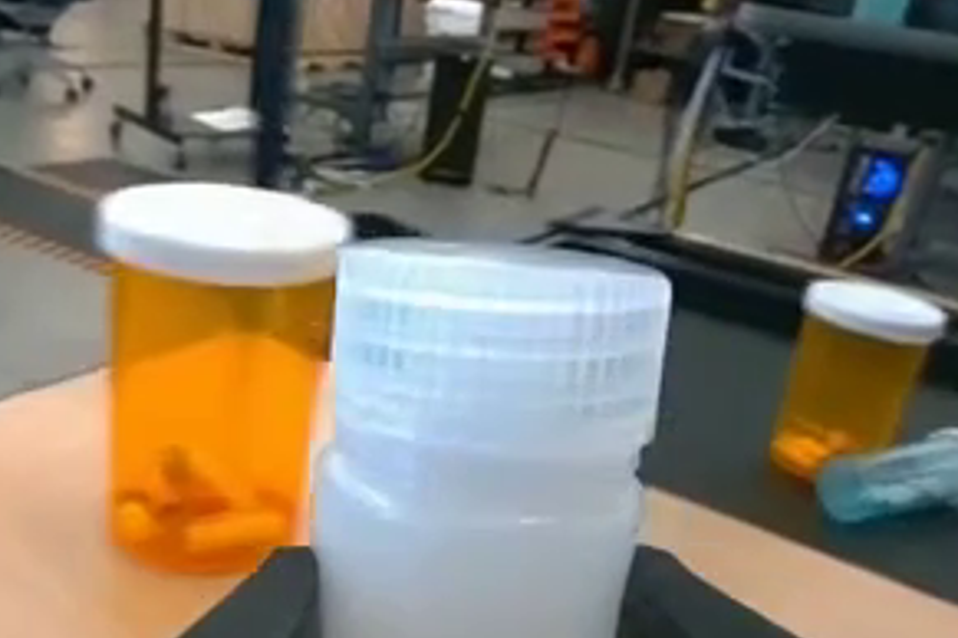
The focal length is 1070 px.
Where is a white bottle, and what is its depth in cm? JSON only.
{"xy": [482, 583], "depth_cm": 9.5}
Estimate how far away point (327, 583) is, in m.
0.102
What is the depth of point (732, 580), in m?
0.227
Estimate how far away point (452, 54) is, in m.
4.636
